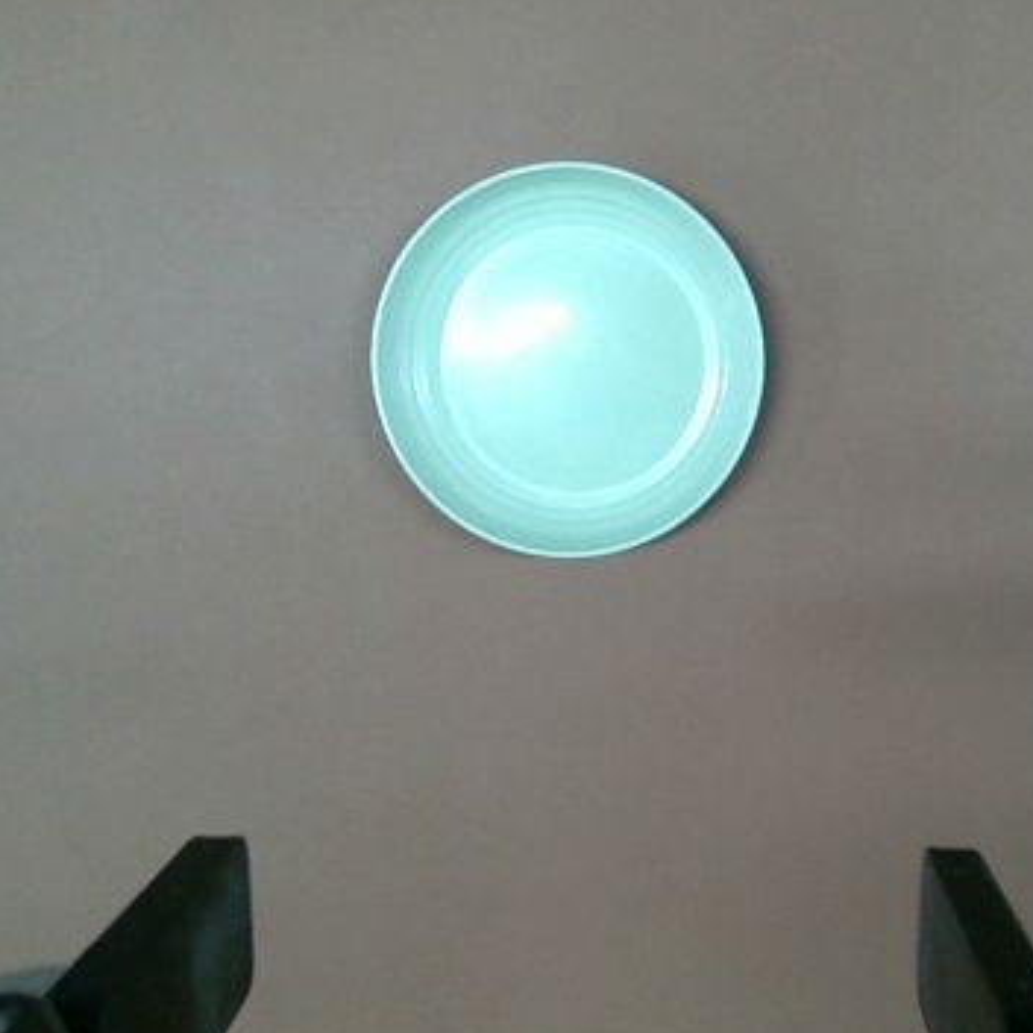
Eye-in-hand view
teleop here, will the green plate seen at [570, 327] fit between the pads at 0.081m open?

No

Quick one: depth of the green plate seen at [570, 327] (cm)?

59.7

